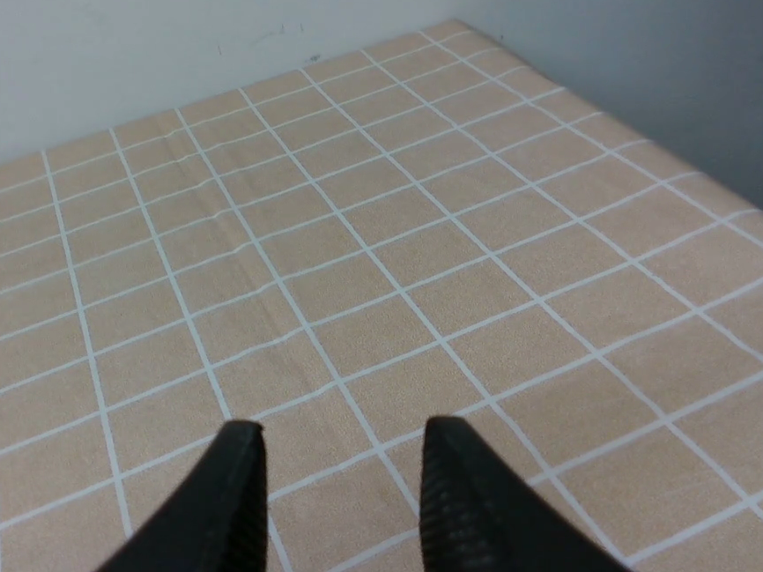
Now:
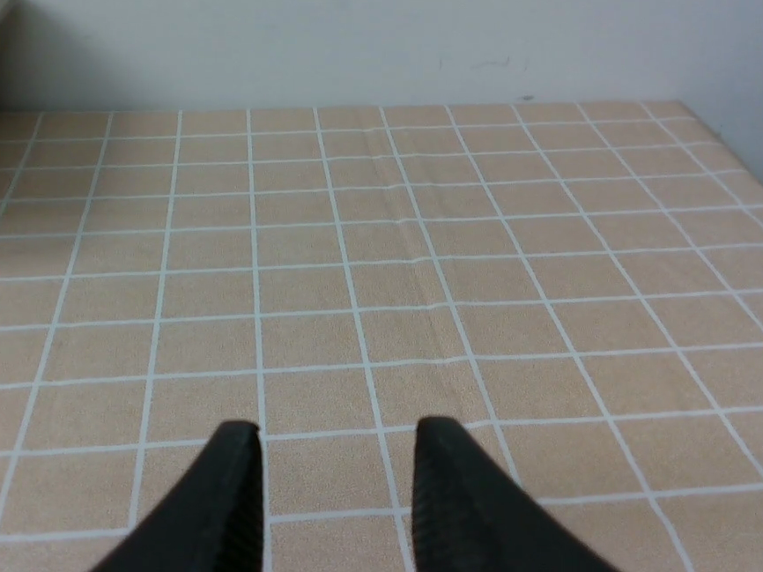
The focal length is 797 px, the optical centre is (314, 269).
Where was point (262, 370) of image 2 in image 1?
[105, 409]
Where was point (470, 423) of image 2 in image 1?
[315, 391]
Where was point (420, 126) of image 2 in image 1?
[218, 115]
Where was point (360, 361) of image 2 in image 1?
[202, 366]
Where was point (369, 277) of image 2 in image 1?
[195, 280]
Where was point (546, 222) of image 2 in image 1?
[353, 172]
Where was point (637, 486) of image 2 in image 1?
[478, 396]
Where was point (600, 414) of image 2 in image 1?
[433, 340]
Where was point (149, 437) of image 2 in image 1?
[1, 517]
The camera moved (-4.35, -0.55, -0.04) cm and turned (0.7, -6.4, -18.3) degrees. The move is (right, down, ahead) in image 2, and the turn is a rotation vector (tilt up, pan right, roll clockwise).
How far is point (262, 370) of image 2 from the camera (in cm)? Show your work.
Same point in image 1: (105, 409)
Lens distortion: small
With the camera's turn undone = (105, 409) rotated by (-0.7, 6.4, 18.3) degrees = (162, 358)
Parallax in x = 162 - 262 = -100 px
Pixels from centre = 162 - 314 = -152 px
Depth = (focal length × move right - pixels from centre × move ahead) / parallax = (797 × (-4.35) - (-152) × (-0.04)) / (-100) = (-3466.95 - 6.08) / (-100) = -3473.03 / (-100) = 34.7 cm
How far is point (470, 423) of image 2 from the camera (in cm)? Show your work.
Same point in image 1: (315, 391)
Lens distortion: small
With the camera's turn undone = (315, 391) rotated by (-0.7, 6.4, 18.3) degrees = (363, 410)
Parallax in x = 363 - 470 = -107 px
Pixels from centre = 363 - 314 = 49 px
Depth = (focal length × move right - pixels from centre × move ahead) / parallax = (797 × (-4.35) - 49 × (-0.04)) / (-107) = (-3466.95 - (-1.96)) / (-107) = -3464.99 / (-107) = 32.4 cm
